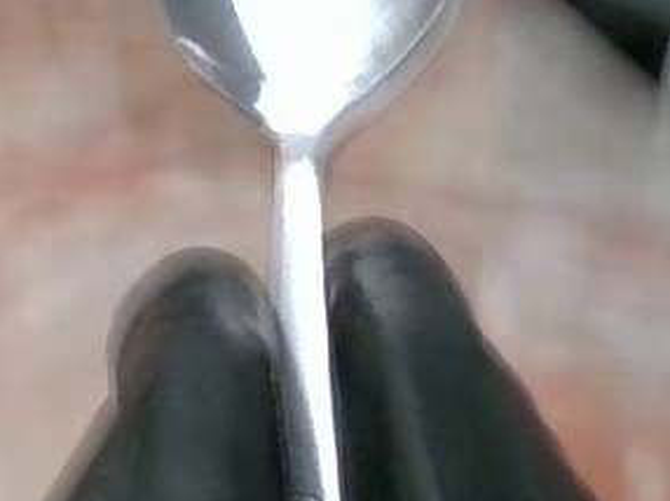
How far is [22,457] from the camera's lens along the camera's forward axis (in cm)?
25.4

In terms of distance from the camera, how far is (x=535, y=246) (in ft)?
1.164

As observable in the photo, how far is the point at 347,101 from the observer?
0.120 meters

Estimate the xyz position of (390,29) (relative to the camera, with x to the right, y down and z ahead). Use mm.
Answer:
(6, -27, 122)

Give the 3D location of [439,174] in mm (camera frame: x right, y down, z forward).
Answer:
(42, -31, 403)

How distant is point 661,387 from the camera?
0.290 metres

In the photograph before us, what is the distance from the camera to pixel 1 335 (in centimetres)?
30.1

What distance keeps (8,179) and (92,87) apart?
9.8cm

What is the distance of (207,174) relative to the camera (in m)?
0.397

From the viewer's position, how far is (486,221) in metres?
0.370

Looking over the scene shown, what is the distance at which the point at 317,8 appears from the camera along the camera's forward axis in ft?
0.398

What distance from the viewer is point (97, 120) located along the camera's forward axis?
1.458ft

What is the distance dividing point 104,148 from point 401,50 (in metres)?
0.317

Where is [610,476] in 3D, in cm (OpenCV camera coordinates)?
(7.4, 6.1, 25.7)
